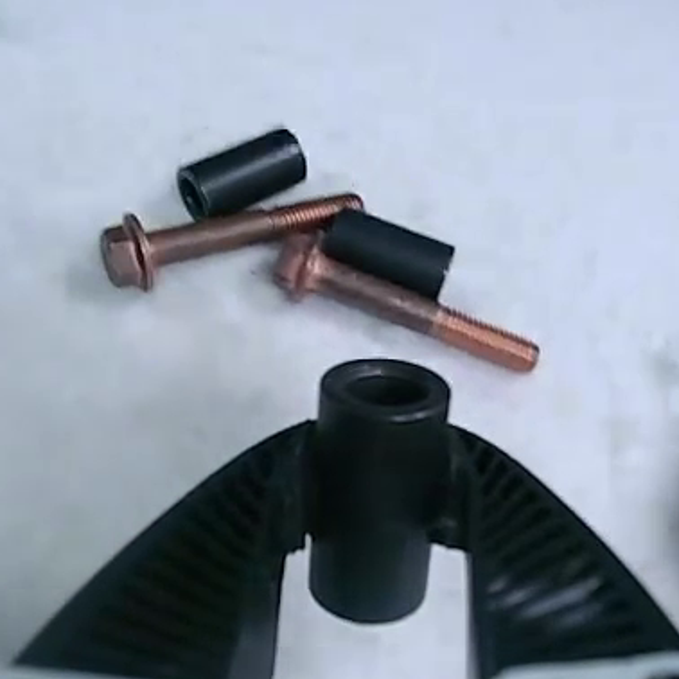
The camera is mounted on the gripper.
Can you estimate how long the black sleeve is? Around 4.1 centimeters
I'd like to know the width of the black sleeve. Around 2.0 centimeters
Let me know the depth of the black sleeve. Around 11.9 centimeters
